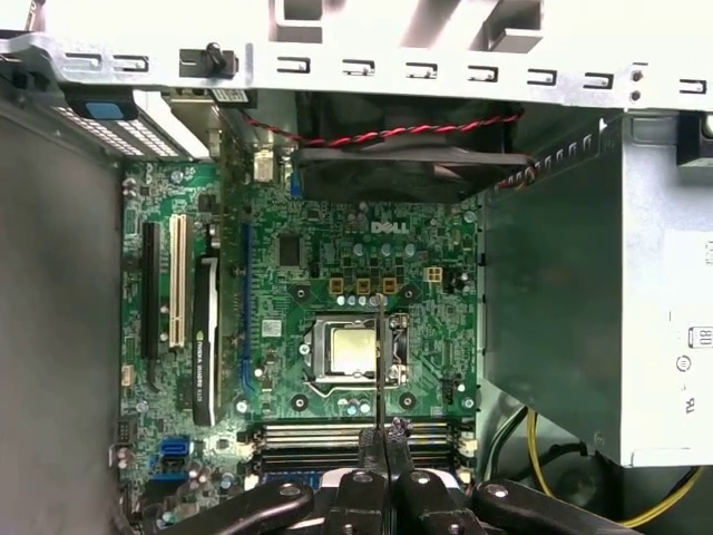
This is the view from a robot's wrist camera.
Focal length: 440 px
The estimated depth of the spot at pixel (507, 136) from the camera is 174 mm.
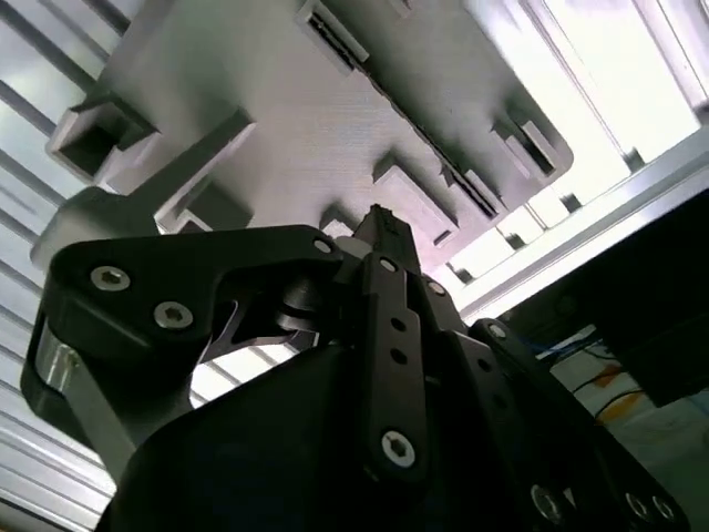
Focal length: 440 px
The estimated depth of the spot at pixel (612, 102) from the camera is 232 mm.
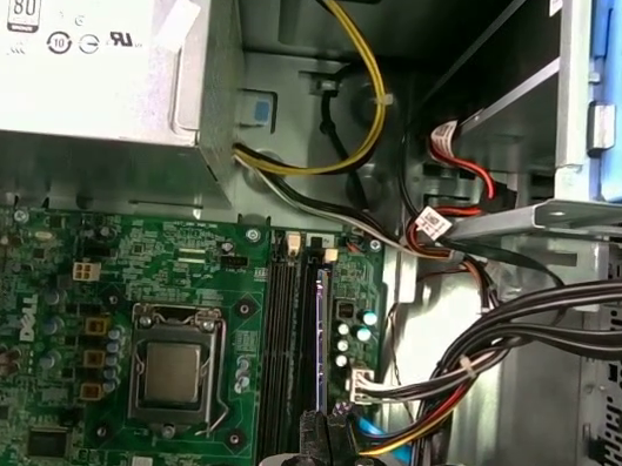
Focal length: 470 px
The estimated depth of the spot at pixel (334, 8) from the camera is 209 mm.
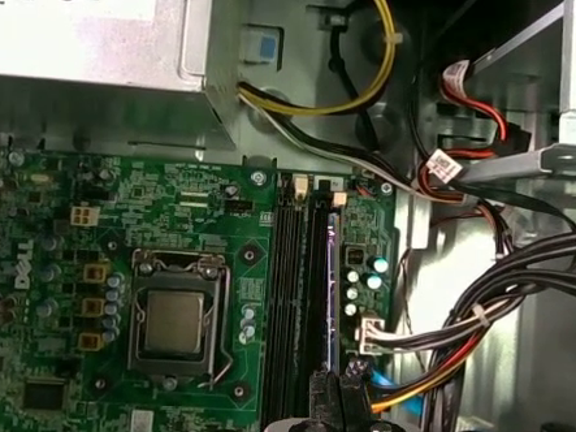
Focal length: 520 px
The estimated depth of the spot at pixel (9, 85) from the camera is 159 mm.
